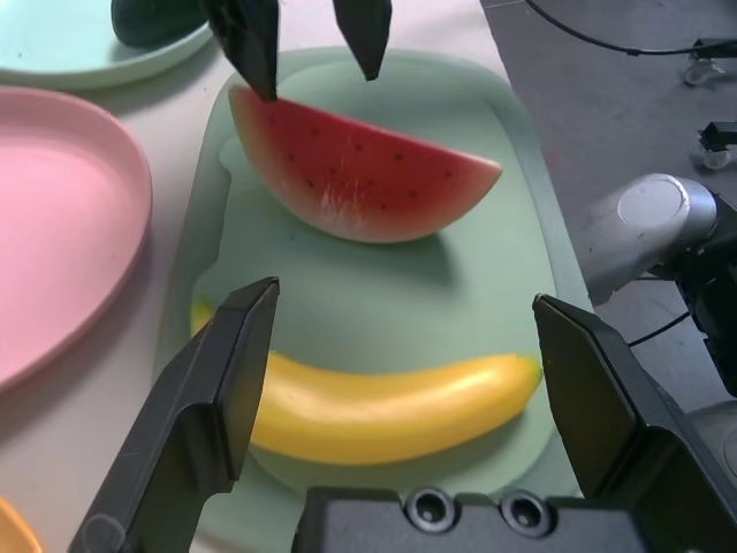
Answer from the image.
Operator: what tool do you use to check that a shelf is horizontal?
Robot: a spirit level
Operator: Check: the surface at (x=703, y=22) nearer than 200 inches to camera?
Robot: Yes.
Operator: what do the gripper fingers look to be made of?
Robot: hard black plastic
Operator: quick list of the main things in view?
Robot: watermelon wedge, banana, green tray, pink plate
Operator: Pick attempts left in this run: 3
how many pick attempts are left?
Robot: 3 attempts
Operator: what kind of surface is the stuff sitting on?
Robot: a white tabletop
